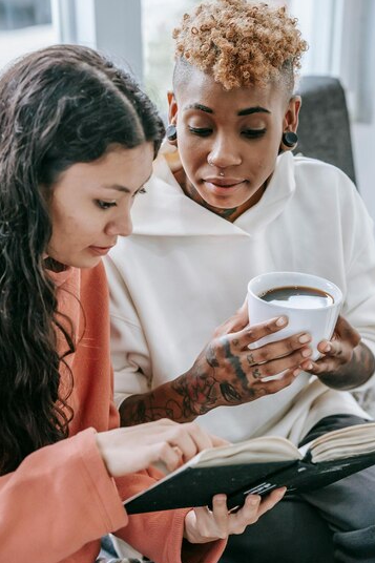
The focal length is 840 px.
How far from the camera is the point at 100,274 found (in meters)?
1.27

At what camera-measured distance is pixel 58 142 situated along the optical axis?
0.95 m

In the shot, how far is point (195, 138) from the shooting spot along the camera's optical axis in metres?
1.28

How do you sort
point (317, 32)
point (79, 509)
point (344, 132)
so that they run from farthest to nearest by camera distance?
point (317, 32) → point (344, 132) → point (79, 509)

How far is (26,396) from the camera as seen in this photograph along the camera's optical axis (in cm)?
108

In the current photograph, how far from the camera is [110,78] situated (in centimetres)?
100

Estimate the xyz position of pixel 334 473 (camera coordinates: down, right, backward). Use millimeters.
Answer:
(260, 199, -1138)

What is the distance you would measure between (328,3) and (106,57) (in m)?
1.64

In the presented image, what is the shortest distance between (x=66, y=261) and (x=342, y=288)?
646 millimetres

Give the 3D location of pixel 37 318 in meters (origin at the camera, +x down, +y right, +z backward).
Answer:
(0.05, -0.19, -1.04)

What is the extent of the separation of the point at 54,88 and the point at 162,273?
0.52m

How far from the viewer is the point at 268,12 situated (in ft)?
4.16

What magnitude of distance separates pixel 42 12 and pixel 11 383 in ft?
3.67

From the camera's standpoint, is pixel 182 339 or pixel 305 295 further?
pixel 182 339

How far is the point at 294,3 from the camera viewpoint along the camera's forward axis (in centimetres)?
255

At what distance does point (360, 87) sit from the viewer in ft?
8.44

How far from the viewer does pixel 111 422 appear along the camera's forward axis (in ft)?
4.20

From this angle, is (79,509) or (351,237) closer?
(79,509)

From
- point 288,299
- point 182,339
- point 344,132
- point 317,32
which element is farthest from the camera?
point 317,32

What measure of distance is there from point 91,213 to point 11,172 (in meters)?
0.11

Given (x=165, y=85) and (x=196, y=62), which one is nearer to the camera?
(x=196, y=62)

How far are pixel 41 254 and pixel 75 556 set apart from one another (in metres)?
0.44

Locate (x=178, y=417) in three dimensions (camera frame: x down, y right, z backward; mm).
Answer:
(214, -15, -1322)
